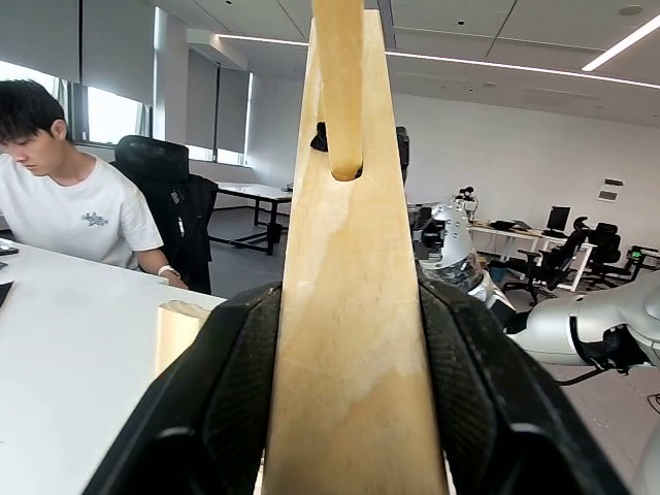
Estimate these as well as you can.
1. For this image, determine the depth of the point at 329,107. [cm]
Roughly 8.1 cm.
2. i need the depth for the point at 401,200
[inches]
3.6 in from the camera.
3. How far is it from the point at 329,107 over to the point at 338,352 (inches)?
About 2.4 in, straight-line.
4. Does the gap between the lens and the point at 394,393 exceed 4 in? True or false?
false
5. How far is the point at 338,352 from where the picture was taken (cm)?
Looks like 7.6 cm.
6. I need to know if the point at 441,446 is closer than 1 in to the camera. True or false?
false
